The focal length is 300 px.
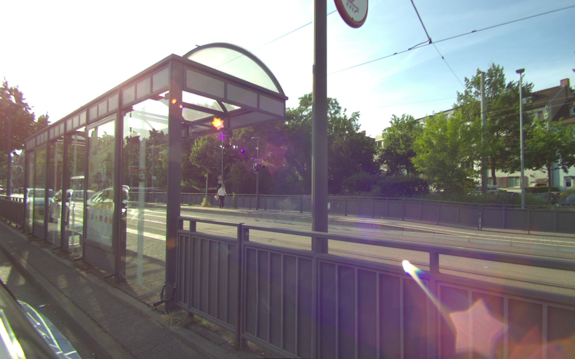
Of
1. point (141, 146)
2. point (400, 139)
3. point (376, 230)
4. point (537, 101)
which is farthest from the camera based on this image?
point (537, 101)

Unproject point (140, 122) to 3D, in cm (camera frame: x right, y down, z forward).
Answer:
(-170, -65, 355)

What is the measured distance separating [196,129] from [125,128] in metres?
2.02

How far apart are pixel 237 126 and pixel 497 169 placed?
41.4 m

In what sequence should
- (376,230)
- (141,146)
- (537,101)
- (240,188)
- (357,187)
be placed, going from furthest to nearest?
1. (537,101)
2. (240,188)
3. (357,187)
4. (376,230)
5. (141,146)

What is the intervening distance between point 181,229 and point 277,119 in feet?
28.4

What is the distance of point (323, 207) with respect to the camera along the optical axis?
52.1 ft

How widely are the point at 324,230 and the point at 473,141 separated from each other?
1778 cm

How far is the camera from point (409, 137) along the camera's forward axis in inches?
1179

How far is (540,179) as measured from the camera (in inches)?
1575

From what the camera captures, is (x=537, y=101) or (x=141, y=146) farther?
(x=537, y=101)

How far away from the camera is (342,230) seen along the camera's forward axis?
1151 centimetres

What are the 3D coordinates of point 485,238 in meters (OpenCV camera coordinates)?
(5.92, 1.71, 8.76)

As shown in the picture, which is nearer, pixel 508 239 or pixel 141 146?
pixel 141 146

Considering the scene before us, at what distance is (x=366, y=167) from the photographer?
31.7 metres

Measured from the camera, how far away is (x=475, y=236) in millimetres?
9097

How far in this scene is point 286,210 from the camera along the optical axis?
17.5m

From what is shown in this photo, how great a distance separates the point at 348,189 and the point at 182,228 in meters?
18.7

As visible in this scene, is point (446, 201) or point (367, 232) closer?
point (367, 232)

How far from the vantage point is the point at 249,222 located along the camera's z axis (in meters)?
14.6

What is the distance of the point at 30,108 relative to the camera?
1478 centimetres

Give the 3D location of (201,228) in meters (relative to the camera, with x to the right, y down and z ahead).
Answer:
(-3.33, 1.99, 12.24)

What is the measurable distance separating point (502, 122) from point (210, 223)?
117 feet
